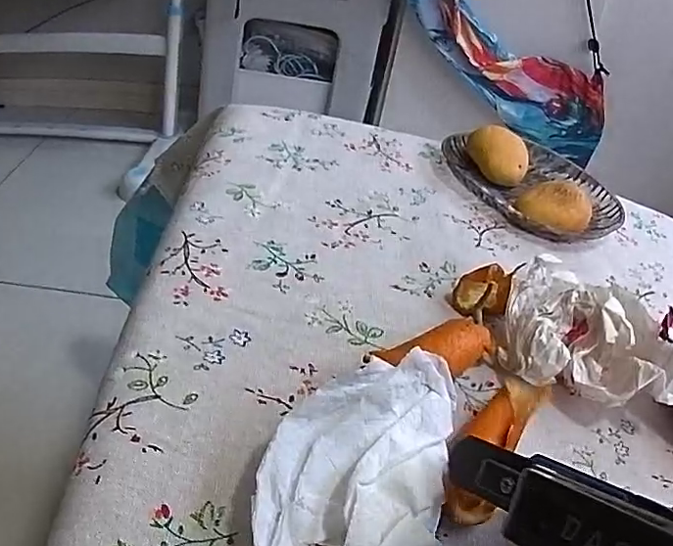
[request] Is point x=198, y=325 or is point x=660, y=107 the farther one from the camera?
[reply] point x=660, y=107
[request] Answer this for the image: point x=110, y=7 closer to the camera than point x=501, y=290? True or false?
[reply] false
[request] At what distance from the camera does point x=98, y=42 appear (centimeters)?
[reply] 119.3 cm
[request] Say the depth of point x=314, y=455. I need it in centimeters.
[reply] 19.5 cm
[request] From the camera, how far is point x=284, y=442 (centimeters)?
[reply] 19.4 cm
